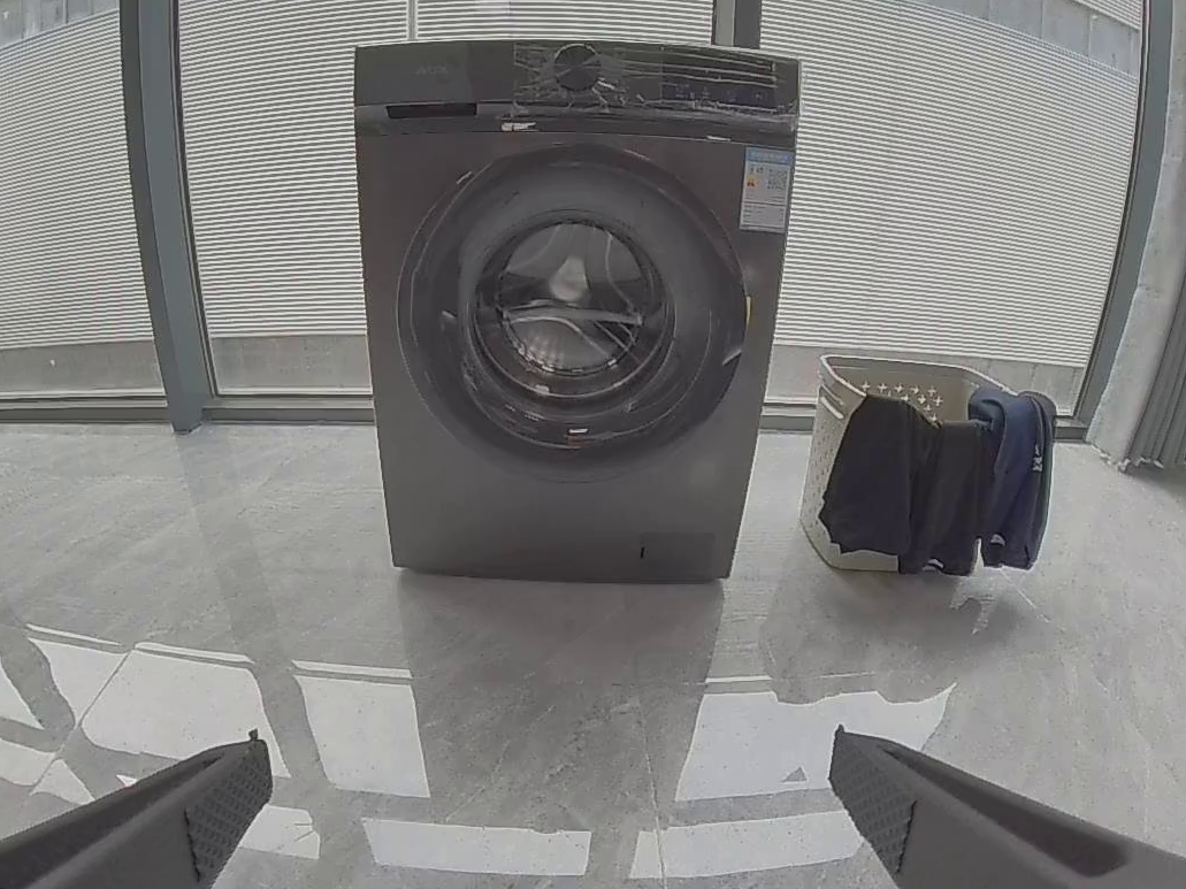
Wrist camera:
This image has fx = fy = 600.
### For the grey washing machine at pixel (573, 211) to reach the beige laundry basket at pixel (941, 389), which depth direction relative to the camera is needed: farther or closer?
Farther.

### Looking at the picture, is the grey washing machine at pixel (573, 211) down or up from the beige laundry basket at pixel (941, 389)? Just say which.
Up.

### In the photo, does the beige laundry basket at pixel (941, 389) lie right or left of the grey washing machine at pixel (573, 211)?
Right.

